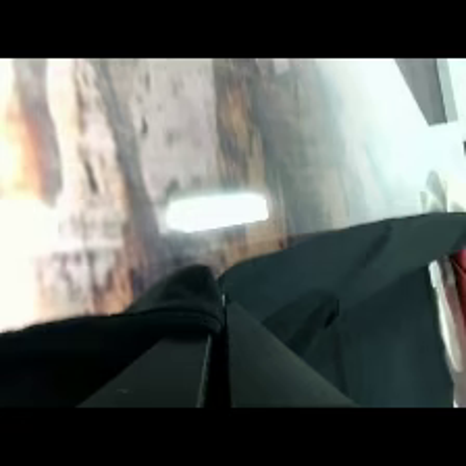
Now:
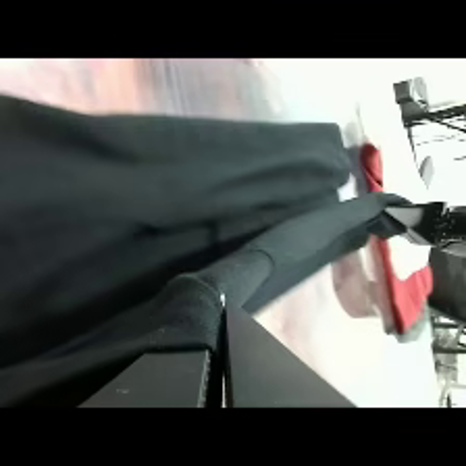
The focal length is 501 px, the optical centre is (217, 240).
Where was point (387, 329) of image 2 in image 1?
out of view
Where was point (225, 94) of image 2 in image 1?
[340, 214]
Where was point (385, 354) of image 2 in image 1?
out of view
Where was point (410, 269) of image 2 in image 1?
out of view
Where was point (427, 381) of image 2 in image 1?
out of view
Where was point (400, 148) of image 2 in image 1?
out of view
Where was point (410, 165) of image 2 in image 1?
out of view
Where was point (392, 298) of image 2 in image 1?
out of view
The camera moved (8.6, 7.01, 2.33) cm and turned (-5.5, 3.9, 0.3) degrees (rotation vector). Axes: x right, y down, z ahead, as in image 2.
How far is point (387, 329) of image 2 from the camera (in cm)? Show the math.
In image 1: out of view, so can't triangulate
Estimated depth ≈ 88.8 cm
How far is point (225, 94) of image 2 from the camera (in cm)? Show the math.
In image 1: (340, 214)
Lens distortion: small
Without the rotation = (340, 214) rotated by (5.5, -3.9, -0.3) degrees = (305, 166)
Parallax in x = 305 - 225 = 80 px
Pixels from centre = 305 - 217 = 88 px
Depth = (focal length * move right - pixels from centre * move ahead) / parallax = (501 * 8.6 - 88 * 2.33) / 80 = (4308.6 - 205.04) / 80 = 4103.56 / 80 = 51.3 cm
